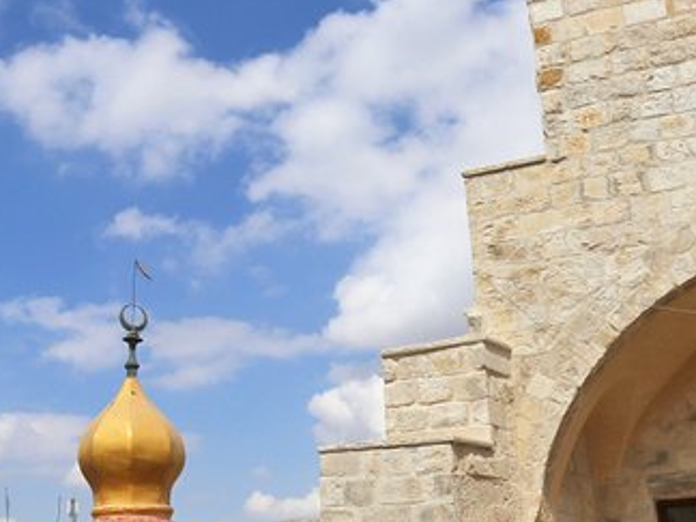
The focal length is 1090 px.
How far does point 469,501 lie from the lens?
24.5 ft

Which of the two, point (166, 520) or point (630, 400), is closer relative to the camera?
point (630, 400)

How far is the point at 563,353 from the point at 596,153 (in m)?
1.72

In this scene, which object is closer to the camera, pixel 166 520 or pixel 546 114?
pixel 546 114

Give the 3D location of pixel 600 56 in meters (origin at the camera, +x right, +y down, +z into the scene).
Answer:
(2.09, -1.68, 9.35)

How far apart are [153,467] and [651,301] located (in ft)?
24.2

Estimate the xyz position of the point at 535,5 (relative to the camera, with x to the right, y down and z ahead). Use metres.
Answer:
(1.62, -2.20, 9.72)

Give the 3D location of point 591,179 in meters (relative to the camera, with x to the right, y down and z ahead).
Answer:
(1.97, -0.65, 9.05)

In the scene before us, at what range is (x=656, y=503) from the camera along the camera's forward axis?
1004 cm

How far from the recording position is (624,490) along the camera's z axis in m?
10.1

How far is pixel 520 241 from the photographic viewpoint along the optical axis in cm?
906

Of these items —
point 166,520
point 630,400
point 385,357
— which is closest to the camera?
point 385,357

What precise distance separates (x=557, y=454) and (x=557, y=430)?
0.25 m

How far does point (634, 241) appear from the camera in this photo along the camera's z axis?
344 inches

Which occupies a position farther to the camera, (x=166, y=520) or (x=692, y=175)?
(x=166, y=520)

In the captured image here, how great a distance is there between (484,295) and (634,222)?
130 centimetres

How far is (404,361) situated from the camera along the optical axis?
8.31m

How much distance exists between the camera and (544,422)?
8.38m

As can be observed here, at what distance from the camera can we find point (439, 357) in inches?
327

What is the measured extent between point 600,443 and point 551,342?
1.91 meters

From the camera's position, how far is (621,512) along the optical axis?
33.1ft

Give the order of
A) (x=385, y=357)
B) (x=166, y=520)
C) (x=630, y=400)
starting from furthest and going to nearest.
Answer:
1. (x=166, y=520)
2. (x=630, y=400)
3. (x=385, y=357)

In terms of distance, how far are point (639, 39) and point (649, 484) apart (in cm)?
396
